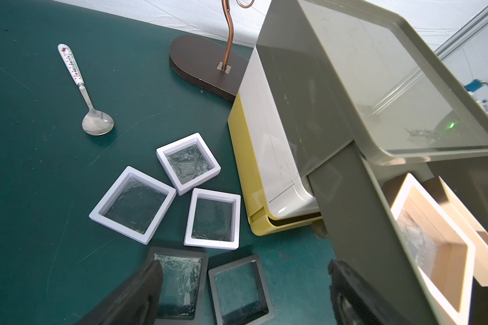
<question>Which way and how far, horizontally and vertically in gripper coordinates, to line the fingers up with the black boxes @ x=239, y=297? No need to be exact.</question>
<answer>1 cm left, then 16 cm down.</answer>
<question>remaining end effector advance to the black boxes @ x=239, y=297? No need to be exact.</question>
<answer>8 cm forward.</answer>
